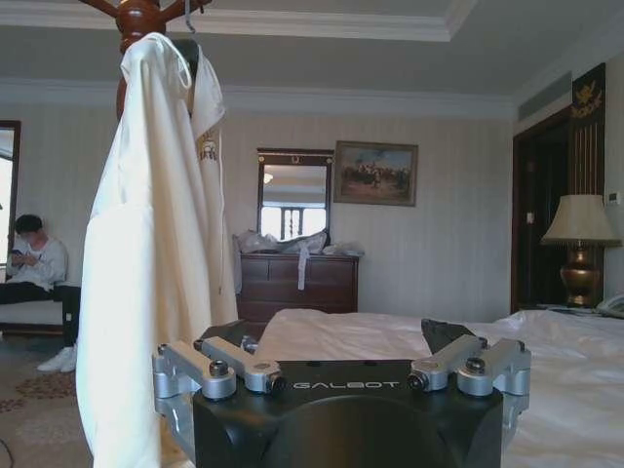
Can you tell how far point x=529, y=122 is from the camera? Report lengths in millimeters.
That's 3527mm.
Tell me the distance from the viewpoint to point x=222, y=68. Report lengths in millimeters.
Point x=222, y=68 sits about 3368mm away.
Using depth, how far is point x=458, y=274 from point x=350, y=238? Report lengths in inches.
My estimate is 44.3in.
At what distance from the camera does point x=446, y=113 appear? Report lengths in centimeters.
I'd say 381.9cm.
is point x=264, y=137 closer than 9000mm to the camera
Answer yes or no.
Yes
